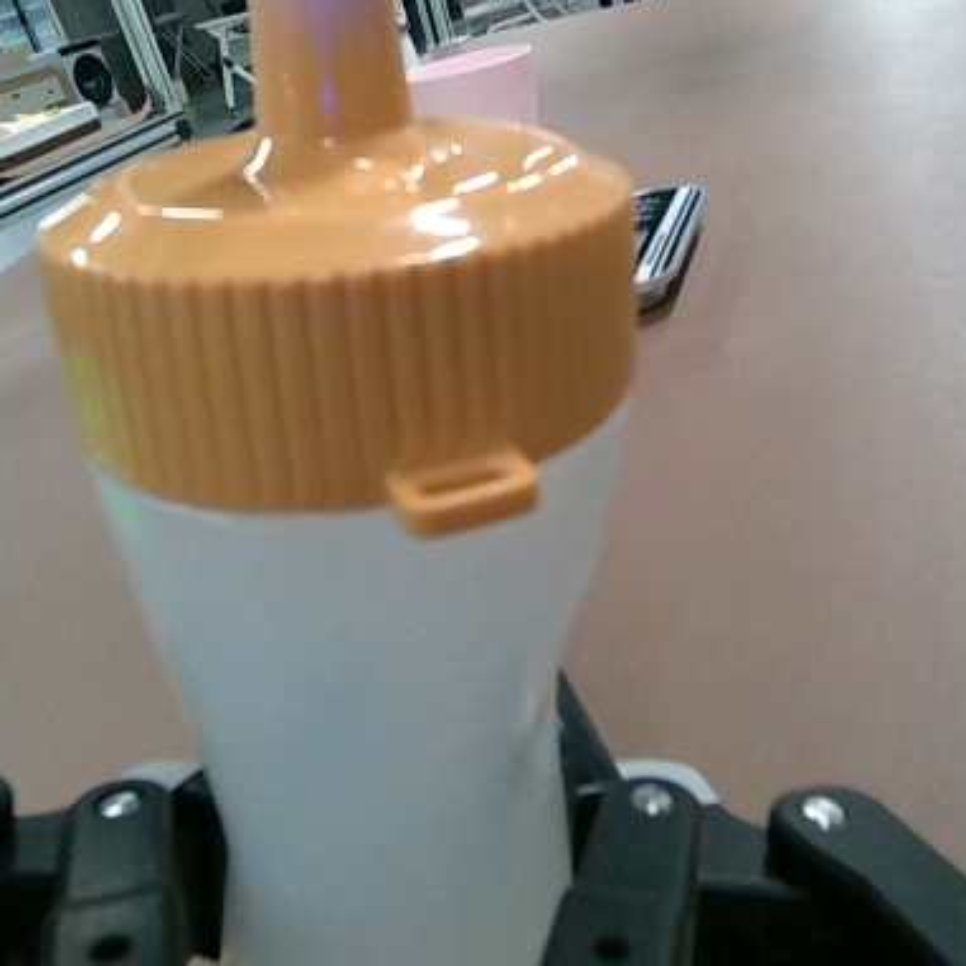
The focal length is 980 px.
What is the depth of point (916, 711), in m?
0.23
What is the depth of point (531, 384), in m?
0.09
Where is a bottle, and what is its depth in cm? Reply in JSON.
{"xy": [346, 320], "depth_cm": 7.8}
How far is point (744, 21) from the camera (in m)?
1.17
